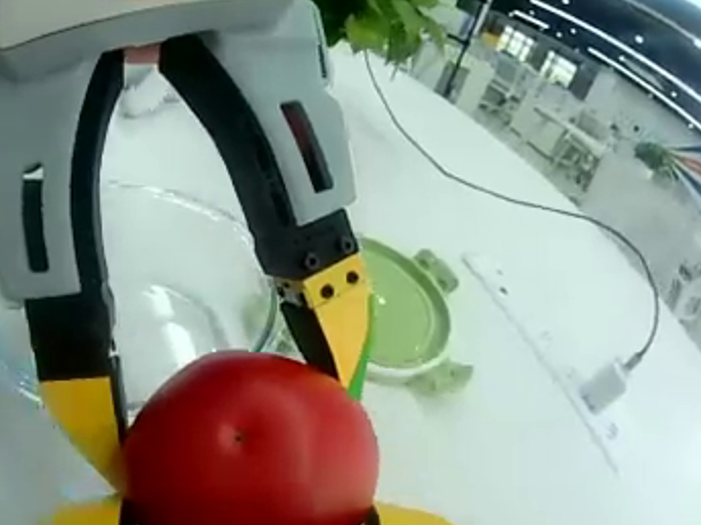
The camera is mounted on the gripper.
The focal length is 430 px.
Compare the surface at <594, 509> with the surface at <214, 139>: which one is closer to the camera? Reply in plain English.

Depth-wise, of the surface at <594, 509> and the surface at <214, 139>, the nearer is the surface at <214, 139>.

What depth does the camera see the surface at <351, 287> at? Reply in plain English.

The distance from the camera to the surface at <351, 287> is 0.129 m.

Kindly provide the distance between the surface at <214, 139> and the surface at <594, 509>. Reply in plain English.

The estimated distance from the surface at <594, 509> to the surface at <214, 139> is 0.385 m.

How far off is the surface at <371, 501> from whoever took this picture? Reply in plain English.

The z-distance from the camera to the surface at <371, 501> is 0.100 m.

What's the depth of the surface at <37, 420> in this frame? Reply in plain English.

In this image, the depth of the surface at <37, 420> is roughly 0.175 m.

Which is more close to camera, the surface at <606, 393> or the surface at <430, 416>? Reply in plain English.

In the depth comparison of the surface at <606, 393> and the surface at <430, 416>, the closer one is the surface at <430, 416>.

